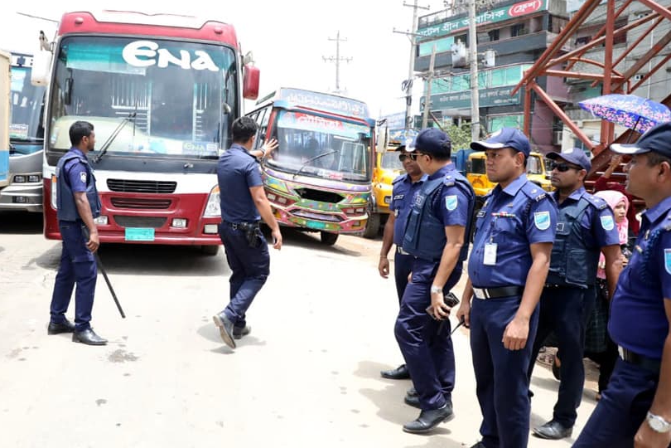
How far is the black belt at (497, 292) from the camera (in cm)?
297.1
